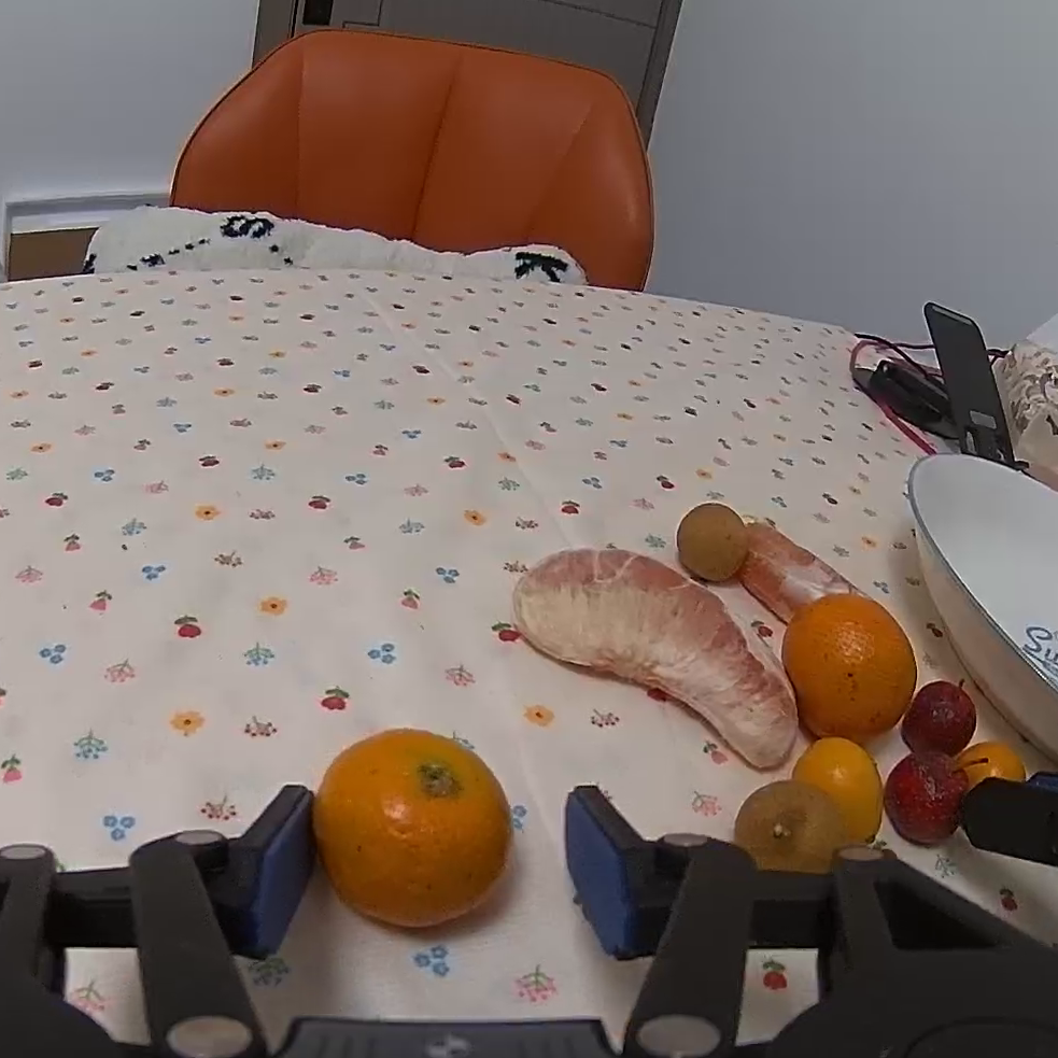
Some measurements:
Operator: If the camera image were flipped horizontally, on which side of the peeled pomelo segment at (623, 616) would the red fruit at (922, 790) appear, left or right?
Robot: left
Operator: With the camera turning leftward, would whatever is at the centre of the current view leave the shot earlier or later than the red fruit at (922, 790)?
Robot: later
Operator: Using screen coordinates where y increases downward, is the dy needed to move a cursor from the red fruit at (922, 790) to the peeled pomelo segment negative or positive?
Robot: negative
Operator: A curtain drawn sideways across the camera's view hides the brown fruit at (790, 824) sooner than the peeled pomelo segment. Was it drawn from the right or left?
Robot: right
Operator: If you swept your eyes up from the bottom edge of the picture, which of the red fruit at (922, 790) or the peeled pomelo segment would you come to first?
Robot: the red fruit
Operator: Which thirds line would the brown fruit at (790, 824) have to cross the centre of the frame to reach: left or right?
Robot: left
